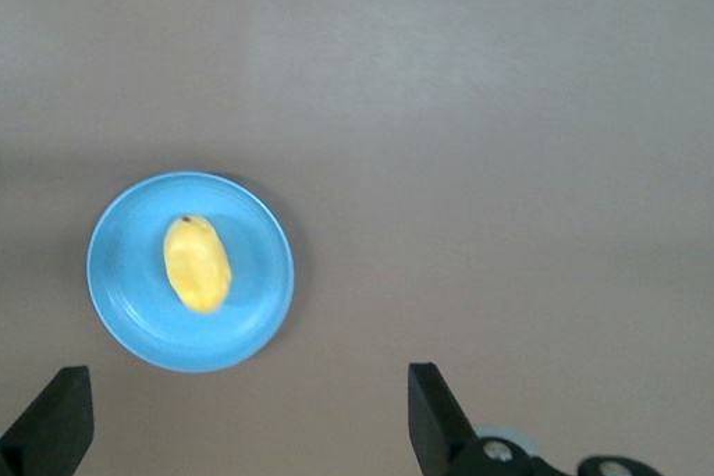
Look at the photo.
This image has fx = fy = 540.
Is the blue plate at (138, 305) neither left of the centre nor in the exact middle of the photo?
No.
When the gripper slides sideways to push the oval yellow potato, which side of the gripper trails, left or right, from the camera's view?
Right.
